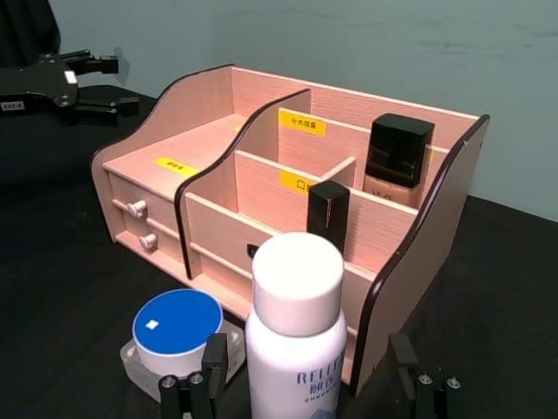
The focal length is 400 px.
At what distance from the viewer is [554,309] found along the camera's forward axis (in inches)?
12.40

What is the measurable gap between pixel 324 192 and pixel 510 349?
0.612ft

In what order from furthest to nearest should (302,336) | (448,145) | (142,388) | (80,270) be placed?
(80,270), (448,145), (142,388), (302,336)

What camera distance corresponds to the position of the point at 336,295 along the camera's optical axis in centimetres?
14.7

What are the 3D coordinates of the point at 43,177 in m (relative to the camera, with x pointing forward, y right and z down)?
(0.517, -0.303, -0.041)

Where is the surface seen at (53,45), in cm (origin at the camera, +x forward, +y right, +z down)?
(94.4, -52.5, -38.2)

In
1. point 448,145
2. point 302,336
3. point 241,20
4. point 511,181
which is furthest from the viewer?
point 241,20

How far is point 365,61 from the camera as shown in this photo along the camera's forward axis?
19.78 inches

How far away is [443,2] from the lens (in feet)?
1.377

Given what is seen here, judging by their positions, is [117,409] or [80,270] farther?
[80,270]

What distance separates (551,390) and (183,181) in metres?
0.308

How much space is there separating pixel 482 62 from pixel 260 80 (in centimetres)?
23.8

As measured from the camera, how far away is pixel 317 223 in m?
0.249

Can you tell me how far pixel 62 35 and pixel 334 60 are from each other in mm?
723

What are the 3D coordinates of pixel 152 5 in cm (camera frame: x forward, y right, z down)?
(69.9, -21.8, -35.3)

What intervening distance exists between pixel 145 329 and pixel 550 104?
1.414ft

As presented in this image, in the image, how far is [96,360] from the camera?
28.1 centimetres

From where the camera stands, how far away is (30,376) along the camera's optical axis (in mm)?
272

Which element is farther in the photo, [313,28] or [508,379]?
[313,28]

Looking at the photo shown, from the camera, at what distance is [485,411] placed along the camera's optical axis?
24.4 centimetres

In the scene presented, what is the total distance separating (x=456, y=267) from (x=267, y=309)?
0.888ft

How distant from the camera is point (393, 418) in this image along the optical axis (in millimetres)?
243

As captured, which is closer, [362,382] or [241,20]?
[362,382]
